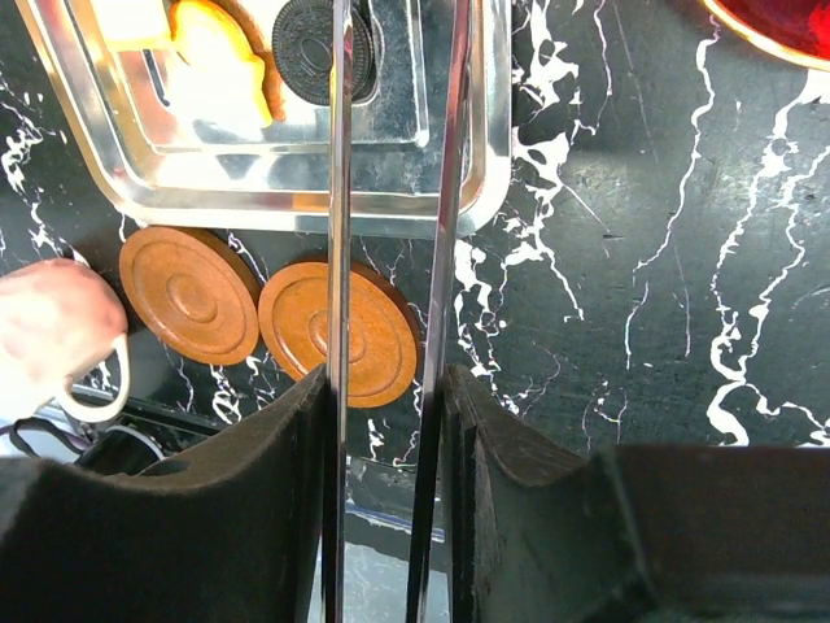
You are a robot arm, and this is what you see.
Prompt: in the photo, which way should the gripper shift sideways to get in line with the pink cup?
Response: Left

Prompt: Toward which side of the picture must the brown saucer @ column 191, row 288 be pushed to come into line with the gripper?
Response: Right

